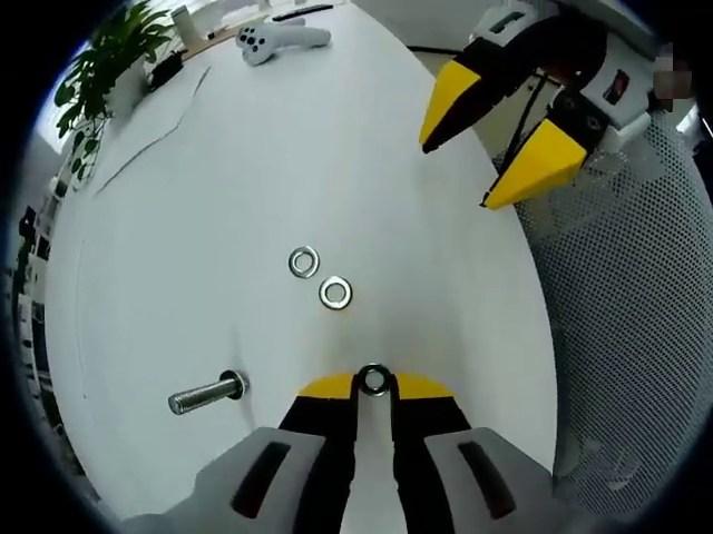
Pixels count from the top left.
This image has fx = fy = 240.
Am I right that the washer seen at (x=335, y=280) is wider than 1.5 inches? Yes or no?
no
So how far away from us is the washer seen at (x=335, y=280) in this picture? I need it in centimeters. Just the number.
14
